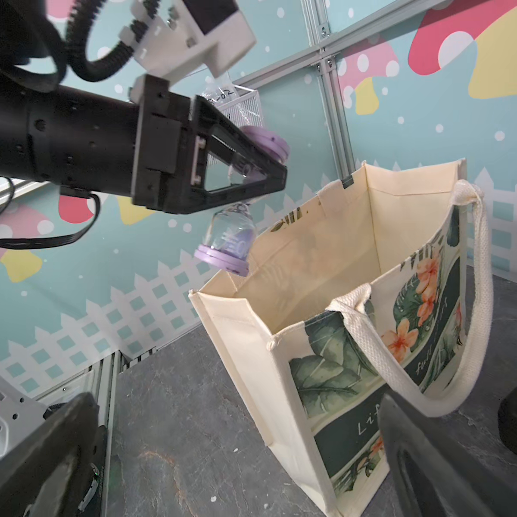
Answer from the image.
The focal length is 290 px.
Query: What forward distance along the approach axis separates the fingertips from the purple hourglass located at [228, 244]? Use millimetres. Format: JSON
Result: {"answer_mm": 130}
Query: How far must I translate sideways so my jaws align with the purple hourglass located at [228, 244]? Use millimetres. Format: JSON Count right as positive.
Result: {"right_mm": -10}
